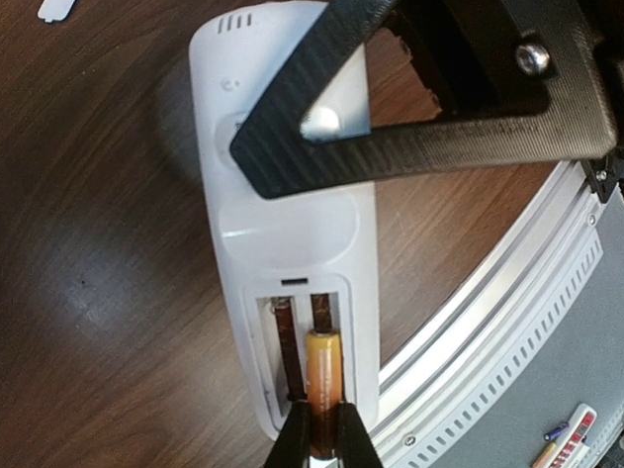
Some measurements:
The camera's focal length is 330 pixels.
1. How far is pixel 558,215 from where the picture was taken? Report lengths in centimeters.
24.7 centimeters
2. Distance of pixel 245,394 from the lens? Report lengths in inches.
8.0 inches
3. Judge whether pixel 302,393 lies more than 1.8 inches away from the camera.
Yep
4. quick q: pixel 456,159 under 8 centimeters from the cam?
Yep
